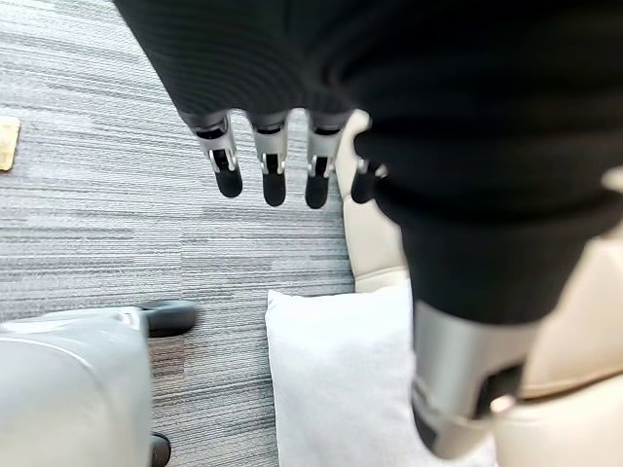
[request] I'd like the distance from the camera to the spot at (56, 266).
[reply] ~20.8 inches
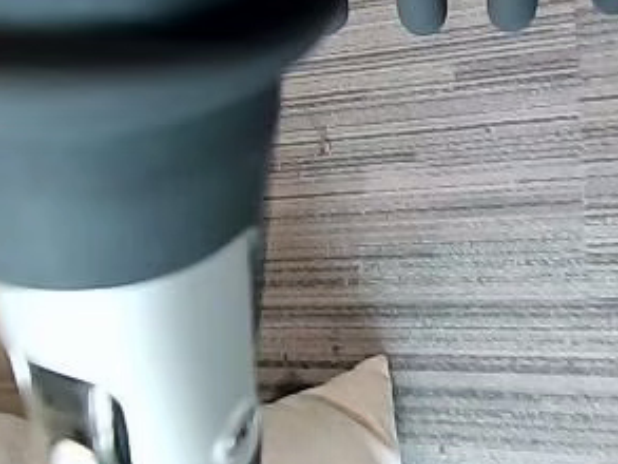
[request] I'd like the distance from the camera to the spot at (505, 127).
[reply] ~24.7 inches
